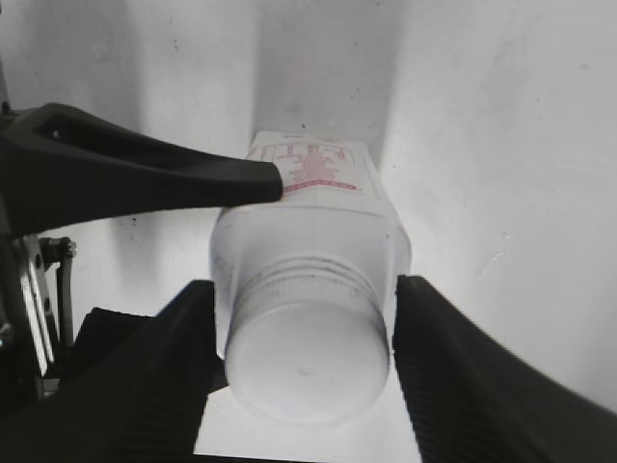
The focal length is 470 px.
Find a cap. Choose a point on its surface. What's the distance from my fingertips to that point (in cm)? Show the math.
Where the fingertips would meet: pixel (306, 313), depth: about 12.1 cm
Cap: pixel (307, 362), depth: about 10.7 cm
Forward = object depth - fingertip depth = 10.7 - 12.1 = -1.4 cm
Right of the fingertips: about 0.0 cm
Down from the fingertips: about 0.8 cm
Total distance = sqrt(forward^2 + right^2 + down^2) = sqrt((-1.4)^2 + 0.0^2 + 0.8^2) = 1.6 cm
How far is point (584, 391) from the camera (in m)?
0.255
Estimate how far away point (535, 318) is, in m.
0.239
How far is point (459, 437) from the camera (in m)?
0.079
